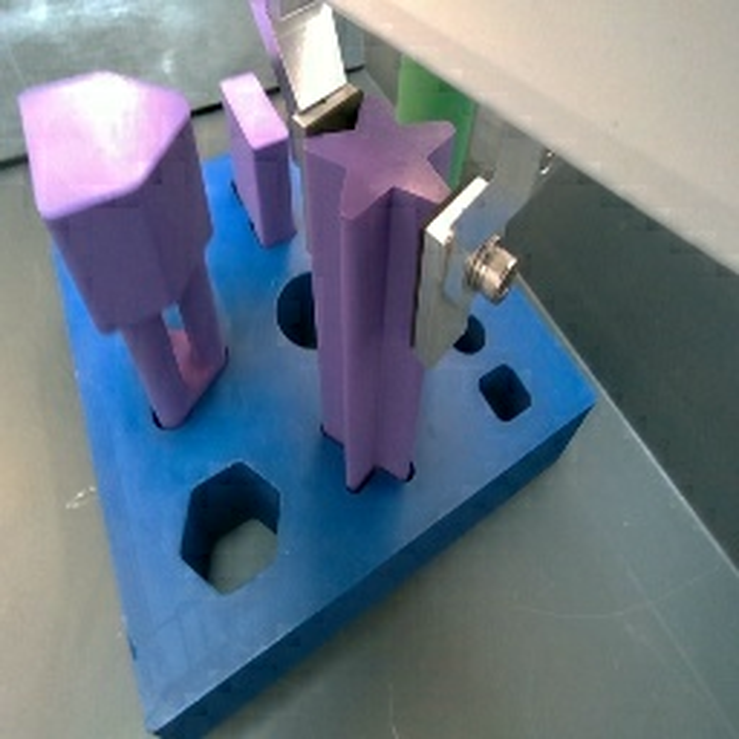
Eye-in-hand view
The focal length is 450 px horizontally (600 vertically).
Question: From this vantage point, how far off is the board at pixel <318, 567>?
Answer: 18.6 cm.

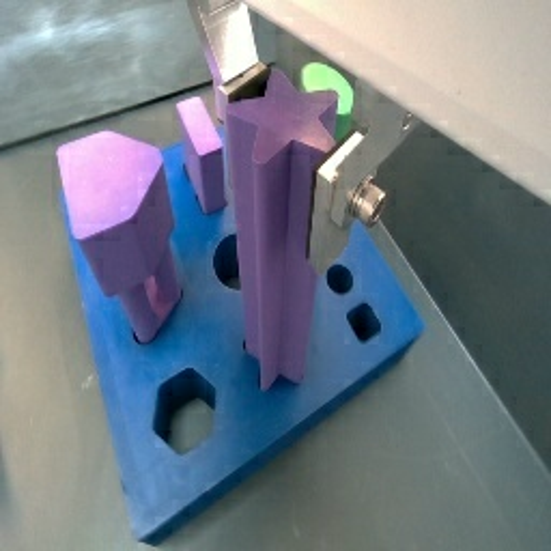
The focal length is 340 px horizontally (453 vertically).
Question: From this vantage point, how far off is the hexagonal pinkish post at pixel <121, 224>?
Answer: 15.9 cm.

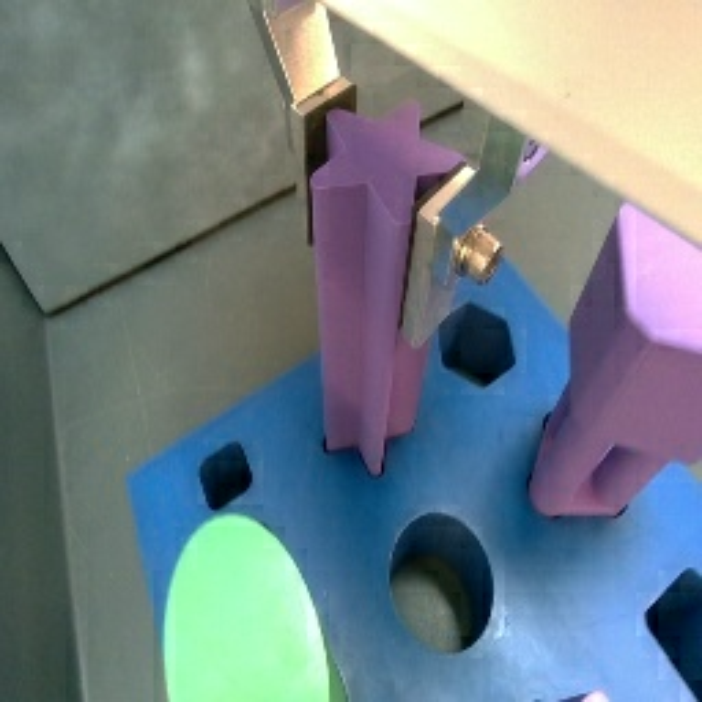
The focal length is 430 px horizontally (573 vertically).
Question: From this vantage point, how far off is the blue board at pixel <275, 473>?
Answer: 20.8 cm.

